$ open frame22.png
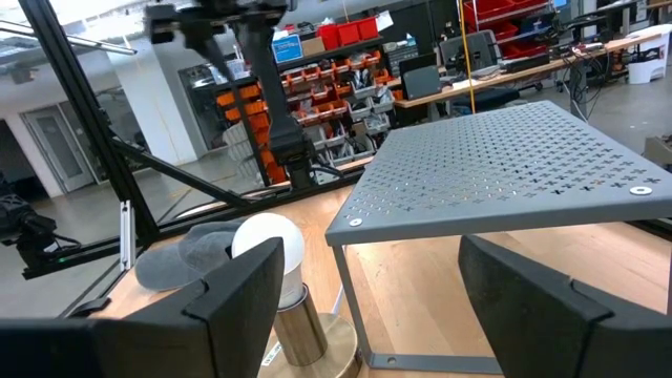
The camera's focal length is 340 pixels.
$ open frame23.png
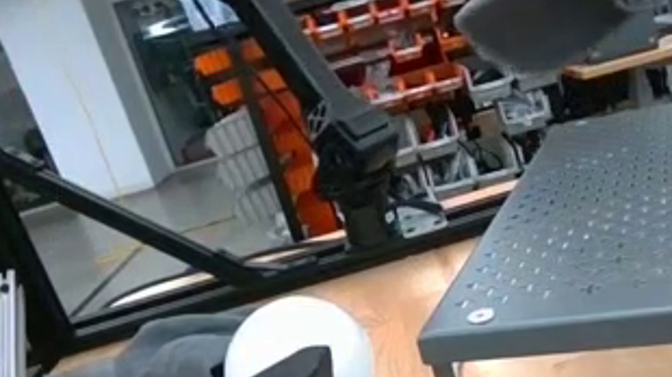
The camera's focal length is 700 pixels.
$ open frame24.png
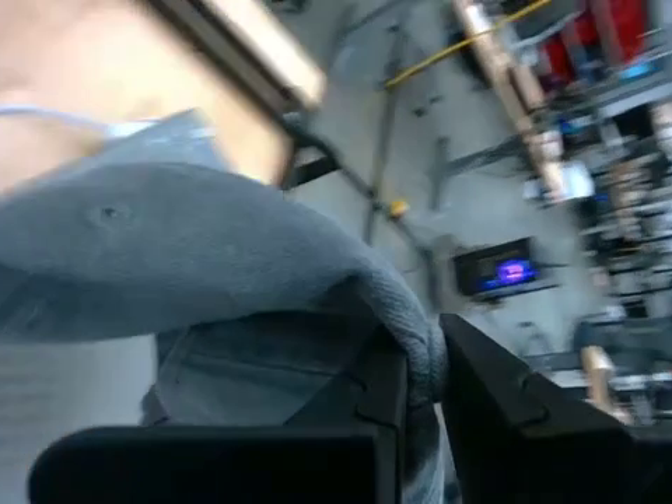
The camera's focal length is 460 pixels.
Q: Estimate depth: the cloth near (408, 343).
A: Approx. 0.09 m.
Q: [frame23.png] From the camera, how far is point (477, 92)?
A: Approx. 2.36 m.
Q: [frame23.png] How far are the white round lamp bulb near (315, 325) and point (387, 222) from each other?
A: Approx. 0.52 m.
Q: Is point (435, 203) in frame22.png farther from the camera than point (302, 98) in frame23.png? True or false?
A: False.
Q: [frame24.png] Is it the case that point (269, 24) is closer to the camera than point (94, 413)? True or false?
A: False.
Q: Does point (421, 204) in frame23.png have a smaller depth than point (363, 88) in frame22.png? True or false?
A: True.
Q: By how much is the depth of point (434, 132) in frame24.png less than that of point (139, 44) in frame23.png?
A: 2.66 m.
